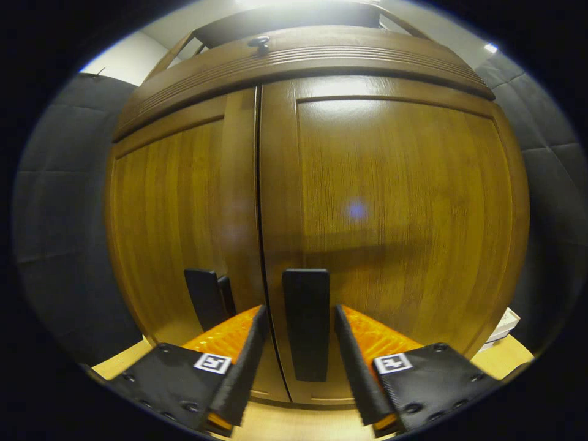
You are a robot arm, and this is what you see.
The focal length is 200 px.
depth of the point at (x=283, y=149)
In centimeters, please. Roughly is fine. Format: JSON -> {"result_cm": 15}
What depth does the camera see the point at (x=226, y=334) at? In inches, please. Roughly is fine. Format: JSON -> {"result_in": 4}
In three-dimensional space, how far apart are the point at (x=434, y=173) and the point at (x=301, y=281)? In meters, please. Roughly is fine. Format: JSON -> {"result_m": 0.14}
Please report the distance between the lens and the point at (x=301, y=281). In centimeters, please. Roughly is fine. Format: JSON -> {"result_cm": 13}
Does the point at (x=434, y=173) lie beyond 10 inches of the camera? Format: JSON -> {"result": false}
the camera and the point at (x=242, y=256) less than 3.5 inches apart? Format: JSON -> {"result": false}
